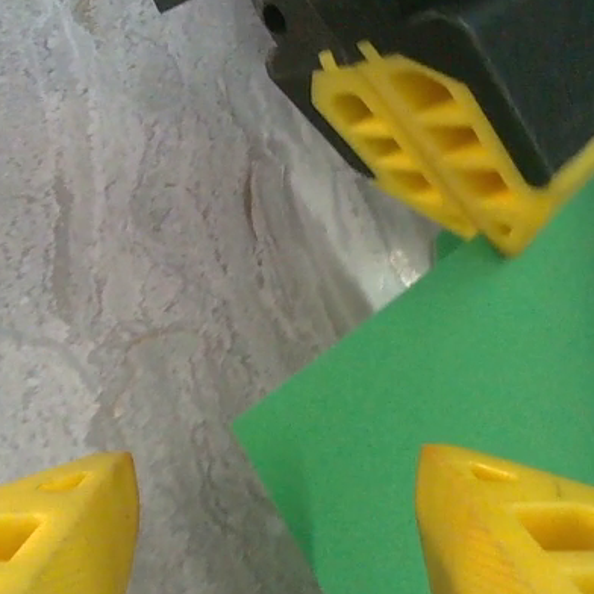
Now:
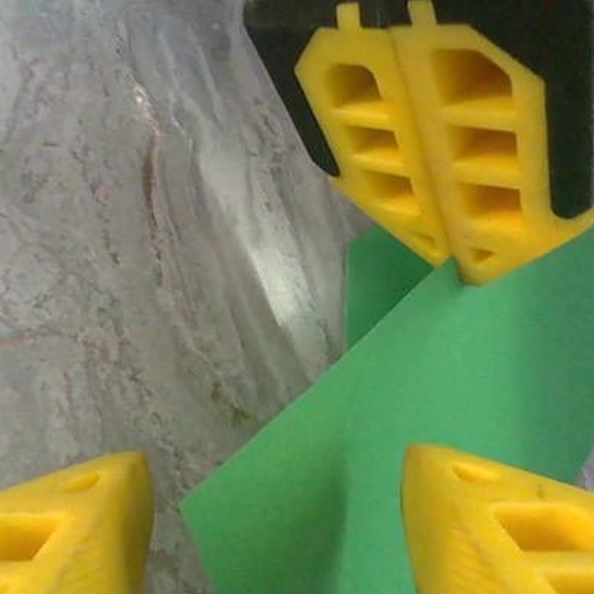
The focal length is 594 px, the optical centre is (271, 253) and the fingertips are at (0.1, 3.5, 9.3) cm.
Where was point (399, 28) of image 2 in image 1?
[360, 64]
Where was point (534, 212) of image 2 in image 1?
[515, 187]
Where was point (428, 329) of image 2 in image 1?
[469, 301]
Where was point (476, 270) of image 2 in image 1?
[506, 243]
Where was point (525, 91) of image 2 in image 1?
[460, 95]
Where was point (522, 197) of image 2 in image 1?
[501, 176]
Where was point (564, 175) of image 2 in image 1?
[519, 153]
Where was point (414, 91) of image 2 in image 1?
[392, 107]
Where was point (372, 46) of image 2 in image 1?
[350, 79]
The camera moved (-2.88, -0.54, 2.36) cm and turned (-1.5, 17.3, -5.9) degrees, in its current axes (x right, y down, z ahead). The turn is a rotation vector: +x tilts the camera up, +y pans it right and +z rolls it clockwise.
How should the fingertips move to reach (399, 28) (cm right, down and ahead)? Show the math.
In image 1: (360, 64)
Lens distortion: small
Without the rotation = (360, 64) rotated by (1.5, -17.3, 5.9) degrees = (200, 48)
Shift in x = 200 - 399 = -199 px
Pixels from centre = 200 - 271 = -71 px
Depth = (focal length · move right - pixels from centre · move ahead) / shift = (594 · (-2.88) - (-71) · 2.36) / (-199) = (-1710.72 - (-167.56)) / (-199) = -1543.16 / (-199) = 7.8 cm
Right of the camera = (x - centre x) · depth / focal length = (399 - 271) · 7.8 / 594 = 1.7 cm
Down from the camera = (y - centre y) · depth / focal length = (28 - 253) · 7.8 / 594 = -3.0 cm
From the fingertips = (right, down, depth) - fingertips = (1.7, -3.0, 7.8) - (0.1, 3.5, 9.3) = (1.6, -6.5, -1.5) cm
Would closing now pinch that exact spot? no
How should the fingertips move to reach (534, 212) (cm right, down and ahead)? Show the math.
In image 1: (515, 187)
Lens distortion: small
Without the rotation = (515, 187) rotated by (1.5, -17.3, 5.9) degrees = (330, 191)
Shift in x = 330 - 534 = -204 px
Pixels from centre = 330 - 271 = 59 px
Depth = (focal length · move right - pixels from centre · move ahead) / shift = (594 · (-2.88) - 59 · 2.36) / (-204) = (-1710.72 - 139.24) / (-204) = -1849.96 / (-204) = 9.1 cm
Right of the camera = (x - centre x) · depth / focal length = (534 - 271) · 9.1 / 594 = 4.0 cm
Down from the camera = (y - centre y) · depth / focal length = (212 - 253) · 9.1 / 594 = -0.6 cm
From the fingertips = (right, down, depth) - fingertips = (4.0, -0.6, 9.1) - (0.1, 3.5, 9.3) = (3.9, -4.1, -0.2) cm
Would closing now pinch that exact spot? no
